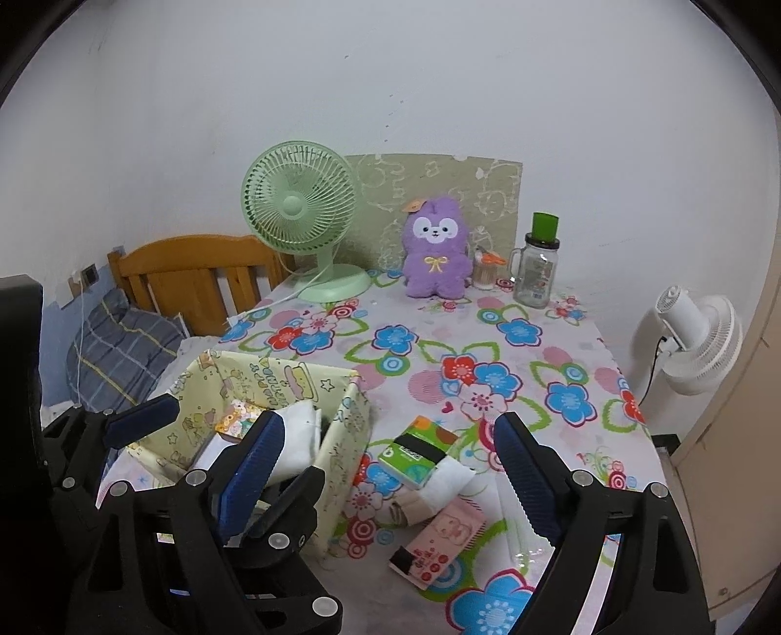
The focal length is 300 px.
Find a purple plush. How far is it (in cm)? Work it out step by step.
Location: (438, 265)
Edges: (405, 249), (466, 247)
Size in pixels = √((466 − 405)² + (249 − 247)²) = 61 px
Actual size ≈ 12.5 cm
Depth = focal length × actual size / size in pixels = 300 × 12.5 / 61 = 61.5 cm
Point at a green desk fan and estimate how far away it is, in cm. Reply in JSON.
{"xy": [299, 186], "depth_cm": 44.0}
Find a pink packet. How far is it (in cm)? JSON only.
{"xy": [435, 547], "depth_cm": 21.0}
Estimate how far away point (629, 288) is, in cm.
60.9
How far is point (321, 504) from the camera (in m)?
0.188
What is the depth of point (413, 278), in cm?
59.1
